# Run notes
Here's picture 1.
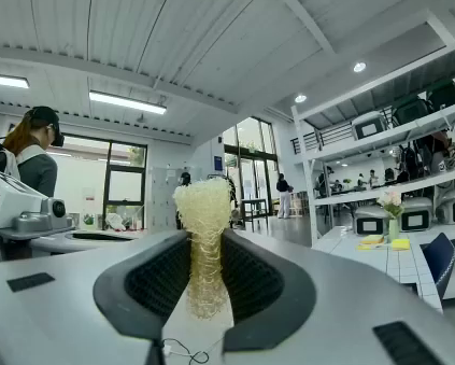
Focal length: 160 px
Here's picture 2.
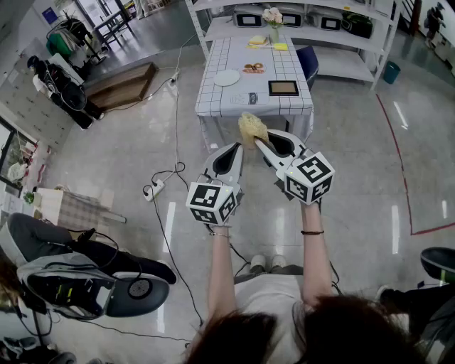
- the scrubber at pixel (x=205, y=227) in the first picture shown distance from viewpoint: 0.3ft.
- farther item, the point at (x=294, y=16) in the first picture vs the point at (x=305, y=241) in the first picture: The point at (x=305, y=241) in the first picture.
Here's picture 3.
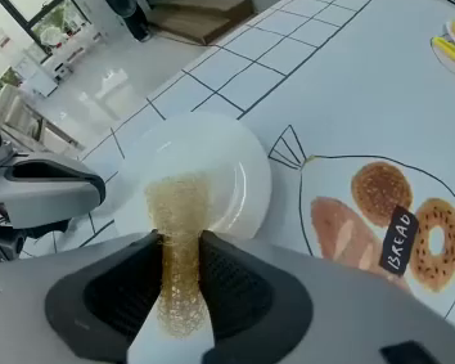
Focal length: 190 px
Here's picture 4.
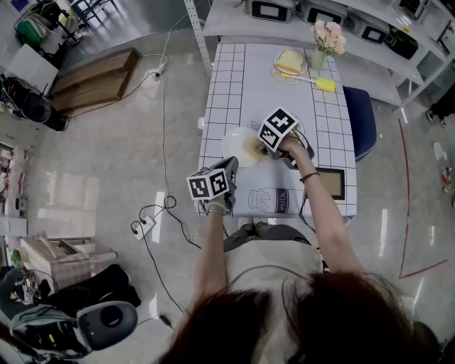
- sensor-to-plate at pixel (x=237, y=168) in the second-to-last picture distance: 0.6ft.
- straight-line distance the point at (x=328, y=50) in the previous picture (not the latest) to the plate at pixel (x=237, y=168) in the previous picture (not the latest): 0.6ft.
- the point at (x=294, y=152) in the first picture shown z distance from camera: 26.0ft.
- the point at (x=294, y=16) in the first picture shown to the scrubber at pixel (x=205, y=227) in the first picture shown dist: 7.4ft.
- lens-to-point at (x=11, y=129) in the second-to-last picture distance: 2.2ft.
